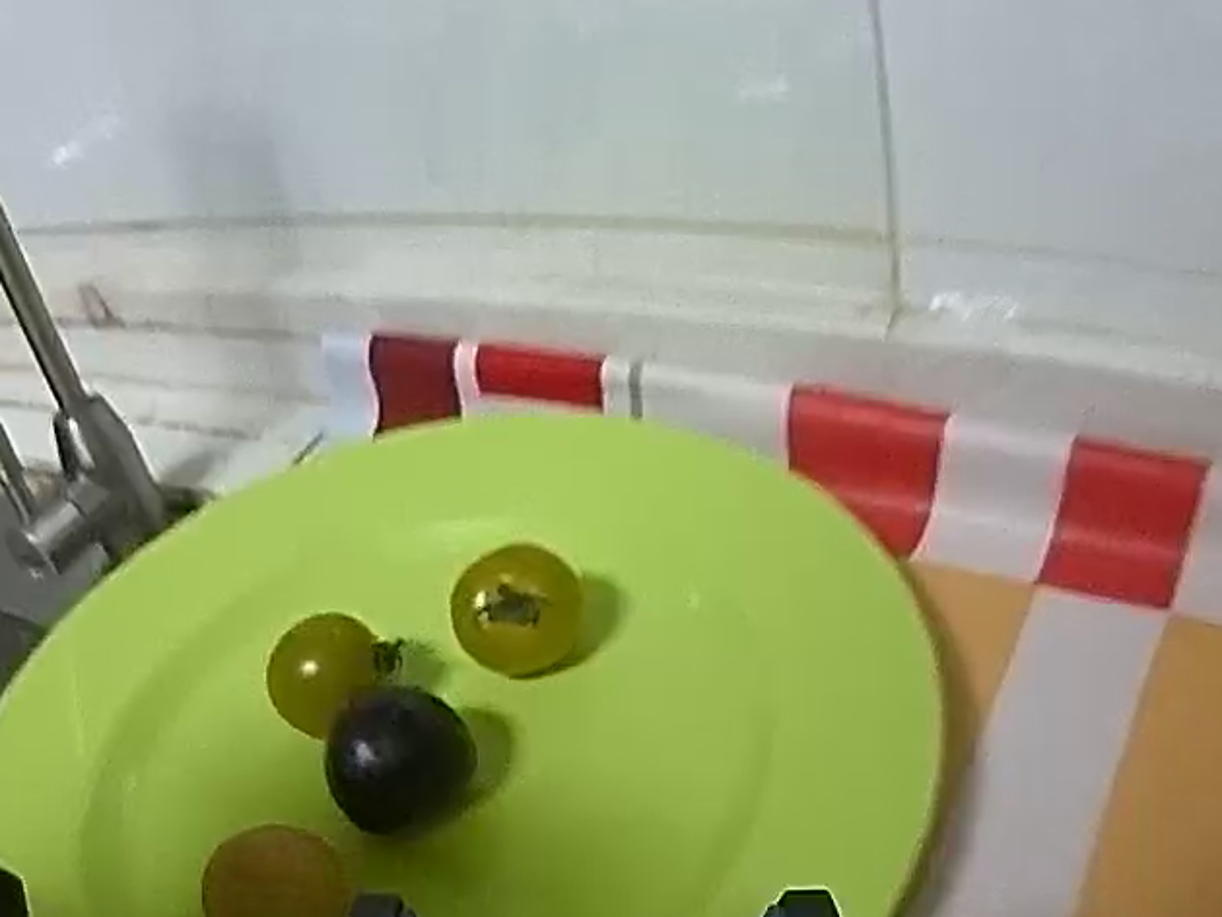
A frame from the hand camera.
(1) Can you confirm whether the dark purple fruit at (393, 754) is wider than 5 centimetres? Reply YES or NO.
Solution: NO
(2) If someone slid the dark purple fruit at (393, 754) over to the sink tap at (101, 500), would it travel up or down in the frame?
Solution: up
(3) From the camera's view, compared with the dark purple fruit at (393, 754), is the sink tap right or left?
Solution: left
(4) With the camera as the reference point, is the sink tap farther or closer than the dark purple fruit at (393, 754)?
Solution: farther
